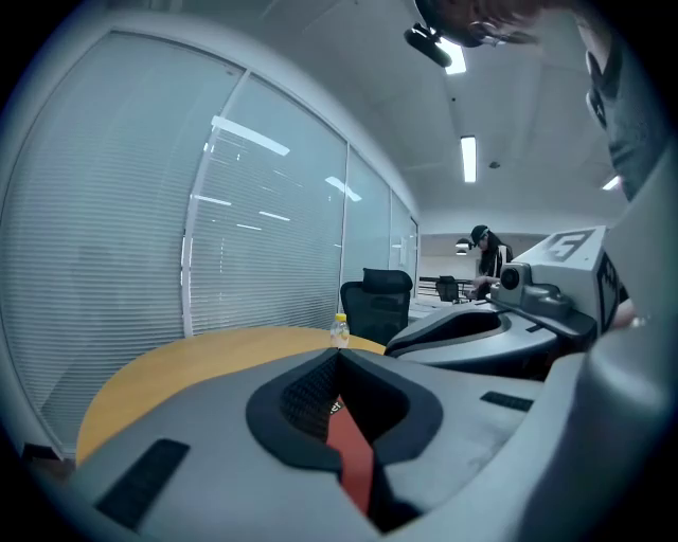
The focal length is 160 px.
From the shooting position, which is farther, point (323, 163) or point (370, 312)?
point (323, 163)

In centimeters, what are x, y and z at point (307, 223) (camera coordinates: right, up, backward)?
(-21.1, 33.6, -108.2)

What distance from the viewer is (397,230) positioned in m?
2.475

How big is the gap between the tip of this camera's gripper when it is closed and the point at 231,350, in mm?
625

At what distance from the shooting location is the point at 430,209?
3.519 meters

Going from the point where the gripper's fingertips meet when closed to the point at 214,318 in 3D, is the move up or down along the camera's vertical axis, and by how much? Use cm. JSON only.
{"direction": "down", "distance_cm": 17.1}

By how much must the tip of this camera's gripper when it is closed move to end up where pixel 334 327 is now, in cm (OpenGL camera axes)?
(-2.2, -14.9, -45.2)

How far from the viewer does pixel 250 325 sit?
2.610 ft

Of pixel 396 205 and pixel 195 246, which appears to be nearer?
pixel 195 246

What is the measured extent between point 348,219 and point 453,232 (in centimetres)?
325.5

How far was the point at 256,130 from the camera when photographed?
691 mm

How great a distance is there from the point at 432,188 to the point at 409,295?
11.928ft

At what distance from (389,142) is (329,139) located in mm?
1657

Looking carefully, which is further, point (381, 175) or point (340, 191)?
point (381, 175)

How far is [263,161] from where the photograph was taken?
0.768 metres

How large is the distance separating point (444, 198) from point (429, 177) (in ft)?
2.611

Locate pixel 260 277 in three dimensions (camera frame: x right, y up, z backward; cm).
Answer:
(-43.4, -3.3, -84.1)

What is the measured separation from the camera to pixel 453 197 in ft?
10.550

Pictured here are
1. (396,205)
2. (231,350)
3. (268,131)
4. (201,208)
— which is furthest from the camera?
(396,205)

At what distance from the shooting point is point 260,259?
0.836 metres

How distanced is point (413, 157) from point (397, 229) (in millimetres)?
1555

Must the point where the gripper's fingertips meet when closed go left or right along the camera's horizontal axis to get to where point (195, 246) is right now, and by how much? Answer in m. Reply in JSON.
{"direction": "left", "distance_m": 0.646}

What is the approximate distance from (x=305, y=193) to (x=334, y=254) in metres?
0.530

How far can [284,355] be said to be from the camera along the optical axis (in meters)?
0.544

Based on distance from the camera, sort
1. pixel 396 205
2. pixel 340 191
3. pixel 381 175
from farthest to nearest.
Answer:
pixel 396 205 → pixel 381 175 → pixel 340 191

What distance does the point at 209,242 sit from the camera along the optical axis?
0.622 meters

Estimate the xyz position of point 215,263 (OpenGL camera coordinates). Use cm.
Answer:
(-58.2, 4.3, -65.4)
